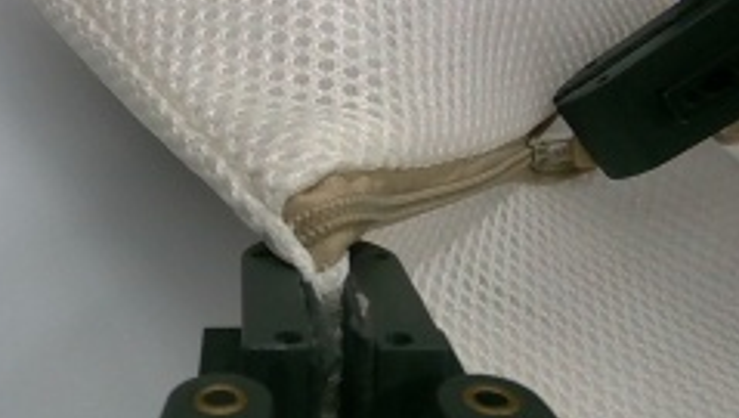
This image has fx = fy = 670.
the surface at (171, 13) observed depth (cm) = 12.5
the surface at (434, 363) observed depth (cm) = 7.9
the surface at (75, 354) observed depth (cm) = 16.4
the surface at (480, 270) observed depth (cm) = 15.6
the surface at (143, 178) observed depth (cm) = 21.7
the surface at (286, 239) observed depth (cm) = 10.1
